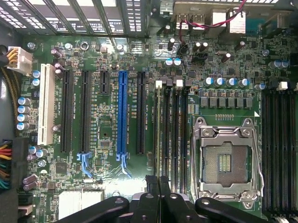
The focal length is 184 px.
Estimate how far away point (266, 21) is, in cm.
20.4
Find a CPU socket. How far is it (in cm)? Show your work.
Location: (224, 162)
Edge pixels: (226, 200), (228, 126)
Size in the image = sqrt((228 - 226)**2 + (200 - 126)**2) = 74 px
True size ~ 8.3 cm
Distance = focal length * true size / size in the image = 184 * 8.3 / 74 = 20.6 cm
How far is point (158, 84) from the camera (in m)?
0.191
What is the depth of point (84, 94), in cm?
20.6
